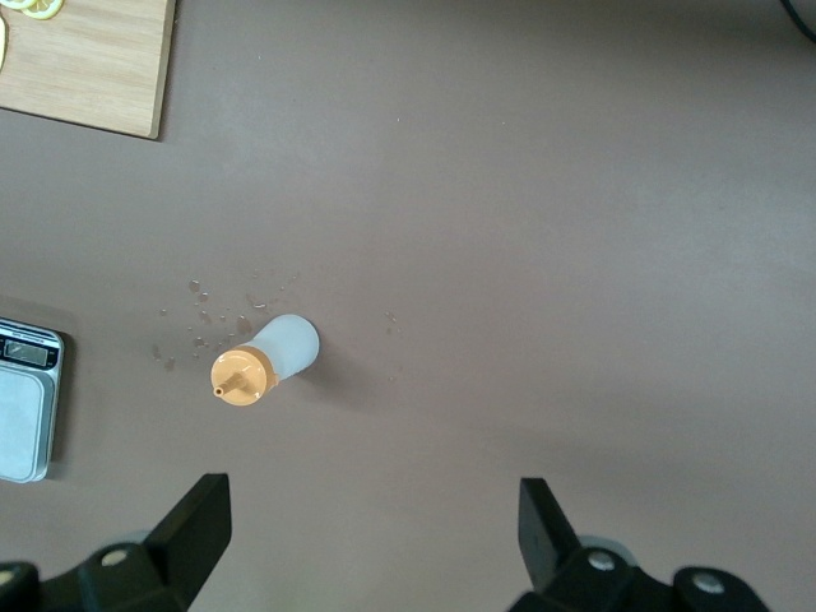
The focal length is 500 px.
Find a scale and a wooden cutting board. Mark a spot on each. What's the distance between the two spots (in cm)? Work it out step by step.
Scale: pixel (32, 349), depth ≈ 61.0 cm
Wooden cutting board: pixel (89, 66), depth ≈ 56.7 cm
Difference across the image ≈ 34.7 cm
Depth difference = 61.0 - 56.7 = 4.3 cm
Straight-line distance = √(difference across the image² + depth difference²) = √(34.7² + 4.3²) = 35.0 cm
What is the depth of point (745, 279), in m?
0.558
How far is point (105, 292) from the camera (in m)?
0.615
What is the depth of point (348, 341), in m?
0.602
